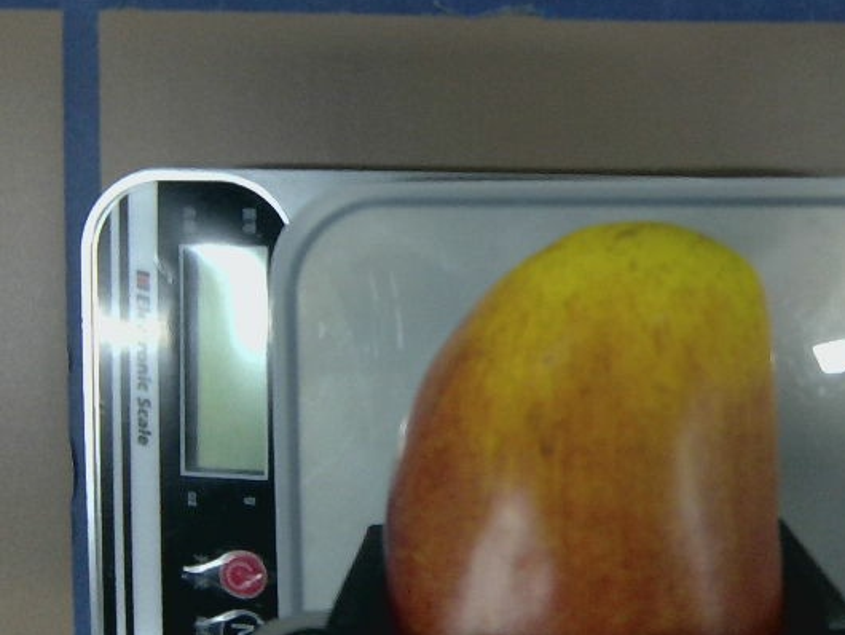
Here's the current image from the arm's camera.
Taken left-right from the claw, the scale near (271, 308) is located 0.07 m to the left.
To line the gripper up with the scale near (271, 308) in its own frame, it must move 0.05 m up.
Only counting the approach direction, the scale near (271, 308) is forward of the fingertip plane by 0.03 m.
